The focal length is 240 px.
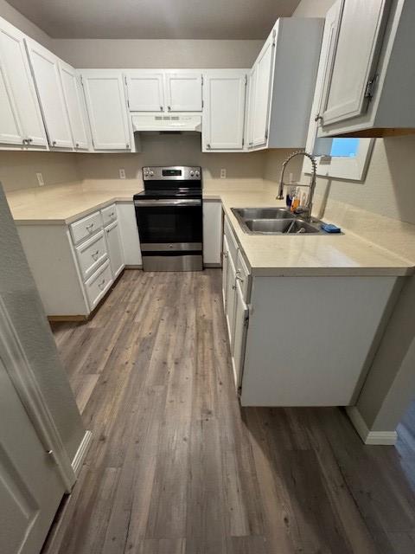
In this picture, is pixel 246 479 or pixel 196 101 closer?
pixel 246 479

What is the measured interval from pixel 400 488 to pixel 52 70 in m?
3.74

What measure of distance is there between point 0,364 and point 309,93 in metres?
2.33

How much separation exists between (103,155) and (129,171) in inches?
14.8

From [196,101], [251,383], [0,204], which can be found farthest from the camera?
[196,101]

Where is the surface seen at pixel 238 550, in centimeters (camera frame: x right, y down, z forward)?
(11, 99, 87)

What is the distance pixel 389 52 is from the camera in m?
0.73

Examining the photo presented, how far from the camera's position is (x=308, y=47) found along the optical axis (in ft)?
5.37

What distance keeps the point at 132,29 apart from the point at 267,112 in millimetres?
1876

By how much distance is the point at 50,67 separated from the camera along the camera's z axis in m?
2.13

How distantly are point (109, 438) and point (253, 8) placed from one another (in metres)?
3.49

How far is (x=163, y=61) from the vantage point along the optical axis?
8.98ft

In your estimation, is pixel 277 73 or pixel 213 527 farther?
pixel 277 73

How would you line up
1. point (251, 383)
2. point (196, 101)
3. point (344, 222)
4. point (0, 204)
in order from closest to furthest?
point (0, 204) → point (251, 383) → point (344, 222) → point (196, 101)

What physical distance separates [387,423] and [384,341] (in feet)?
1.38

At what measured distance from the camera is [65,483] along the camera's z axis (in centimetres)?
98

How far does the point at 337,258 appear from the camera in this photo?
3.34 ft

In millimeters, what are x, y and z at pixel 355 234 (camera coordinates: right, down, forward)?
(818, -236, 1318)

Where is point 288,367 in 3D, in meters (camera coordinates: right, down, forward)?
(0.39, 0.44, 1.17)

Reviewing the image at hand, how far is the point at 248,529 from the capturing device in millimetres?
917

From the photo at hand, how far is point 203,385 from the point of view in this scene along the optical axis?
4.96 feet

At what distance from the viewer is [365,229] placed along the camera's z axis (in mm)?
1253

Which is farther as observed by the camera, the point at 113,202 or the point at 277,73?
the point at 113,202
